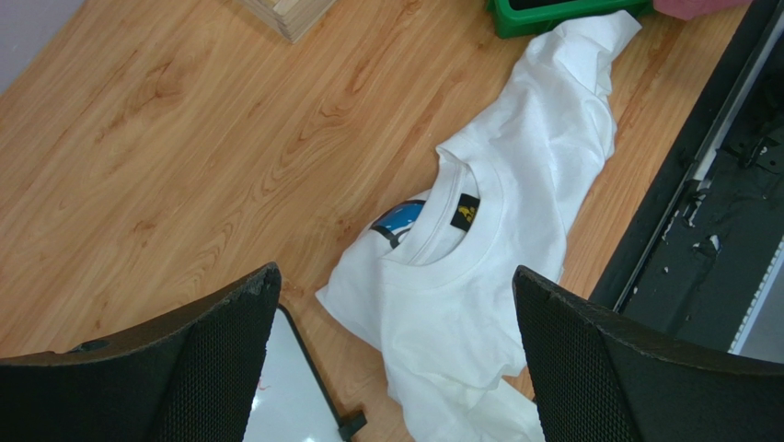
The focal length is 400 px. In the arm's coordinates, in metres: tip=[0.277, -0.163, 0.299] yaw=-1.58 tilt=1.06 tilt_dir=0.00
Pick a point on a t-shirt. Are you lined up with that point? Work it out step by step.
T-shirt: at (418, 290)
Spot straight below the gripper: (398, 287)
Error right in the picture ~ 0.019 m
Error up in the picture ~ -0.002 m
Picture right, in the arm's axes = (cos(yaw), sin(yaw)) = (cos(-1.58), sin(-1.58)) = (-0.009, -1.000)
Picture up, in the arm's axes = (-sin(yaw), cos(yaw)) = (1.000, -0.009)
Move = error right * picture right + error up * picture up = 0.019 * (-0.009, -1.000) + (-0.002) * (1.000, -0.009) = (-0.002, -0.019) m
Goal = tip + move = (0.277, -0.163) + (-0.002, -0.019) = (0.275, -0.182) m
Distance to move = sqrt((-0.002)**2 + (-0.019)**2) = 0.019 m
Lined up (within 0.02 m)? 0.019 < 0.02, so yes
